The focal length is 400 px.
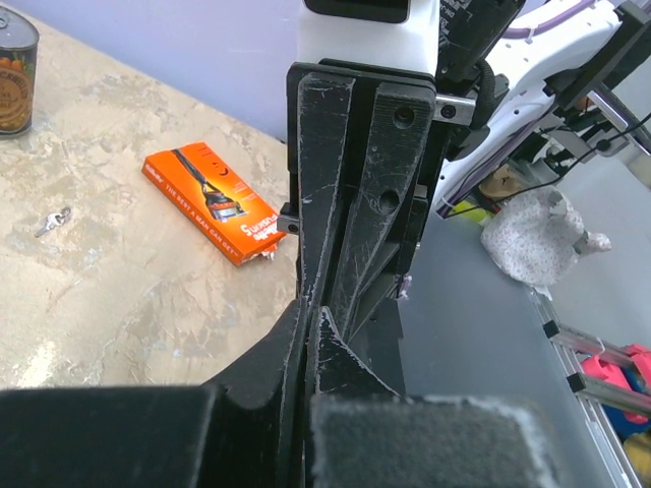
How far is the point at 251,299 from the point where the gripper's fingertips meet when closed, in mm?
328

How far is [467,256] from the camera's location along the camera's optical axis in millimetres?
816

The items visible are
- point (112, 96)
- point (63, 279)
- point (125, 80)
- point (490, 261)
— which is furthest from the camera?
point (490, 261)

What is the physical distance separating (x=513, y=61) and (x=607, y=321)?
232.7 centimetres

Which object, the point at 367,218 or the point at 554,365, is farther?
the point at 554,365

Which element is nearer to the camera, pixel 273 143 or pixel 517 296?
pixel 273 143

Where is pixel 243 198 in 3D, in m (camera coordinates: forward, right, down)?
(0.530, -0.118, -0.065)

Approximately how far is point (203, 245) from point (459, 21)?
0.368 metres

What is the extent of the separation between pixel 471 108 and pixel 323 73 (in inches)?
2.43

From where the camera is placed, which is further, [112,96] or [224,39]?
[224,39]

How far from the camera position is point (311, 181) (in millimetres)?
162

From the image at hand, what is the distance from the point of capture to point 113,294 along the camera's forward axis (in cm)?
37.7

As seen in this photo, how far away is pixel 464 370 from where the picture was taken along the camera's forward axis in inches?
22.73

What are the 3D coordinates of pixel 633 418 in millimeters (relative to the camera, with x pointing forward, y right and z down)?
(776, 596, 339)

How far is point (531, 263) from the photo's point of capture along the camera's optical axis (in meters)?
0.841

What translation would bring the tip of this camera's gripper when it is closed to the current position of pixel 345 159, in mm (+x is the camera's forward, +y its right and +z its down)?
(14, 14, -60)

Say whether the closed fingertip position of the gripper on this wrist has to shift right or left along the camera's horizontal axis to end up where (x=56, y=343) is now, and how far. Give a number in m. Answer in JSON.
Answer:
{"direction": "left", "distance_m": 0.220}

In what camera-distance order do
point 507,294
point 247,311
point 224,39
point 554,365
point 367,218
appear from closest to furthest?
point 367,218
point 247,311
point 224,39
point 554,365
point 507,294

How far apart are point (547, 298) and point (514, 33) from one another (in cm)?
73.7

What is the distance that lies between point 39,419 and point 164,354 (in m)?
0.372

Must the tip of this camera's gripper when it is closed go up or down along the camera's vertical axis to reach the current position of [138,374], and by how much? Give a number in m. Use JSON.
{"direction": "down", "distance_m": 0.087}

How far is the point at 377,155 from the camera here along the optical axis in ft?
0.512

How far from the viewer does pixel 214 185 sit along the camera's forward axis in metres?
0.515

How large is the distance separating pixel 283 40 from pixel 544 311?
750 mm

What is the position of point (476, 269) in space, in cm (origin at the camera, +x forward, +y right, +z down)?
(80.0, 29.2, 4.6)

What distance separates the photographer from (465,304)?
2.280ft

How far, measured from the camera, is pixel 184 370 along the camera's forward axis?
369 millimetres
